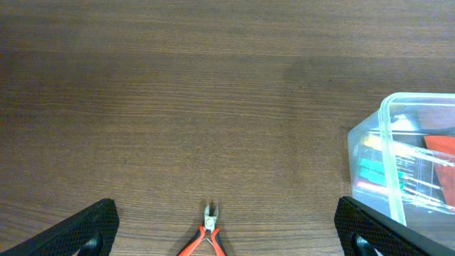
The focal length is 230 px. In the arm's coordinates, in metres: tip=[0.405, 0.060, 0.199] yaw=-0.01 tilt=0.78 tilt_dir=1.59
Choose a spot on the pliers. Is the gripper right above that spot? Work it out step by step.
Pliers: pixel (209, 223)
Where the gripper would land: (231, 207)
Error right in the image ≈ -0.026 m
Error up in the image ≈ -0.019 m
Image right, in the arm's axes = (cos(yaw), sin(yaw)) = (cos(-0.01), sin(-0.01)) = (1.000, -0.010)
Image up, in the arm's axes = (-sin(yaw), cos(yaw)) = (0.010, 1.000)
Move = error right * image right + error up * image up = -0.026 * (1.000, -0.010) + (-0.019) * (0.010, 1.000) = (-0.026, -0.019) m
Goal = tip + move = (0.405, 0.060) + (-0.026, -0.019) = (0.379, 0.041) m
Distance to move = sqrt((-0.026)^2 + (-0.019)^2) = 0.032 m
Lined up (within 0.02 m)? 0.032 >= 0.02, so no
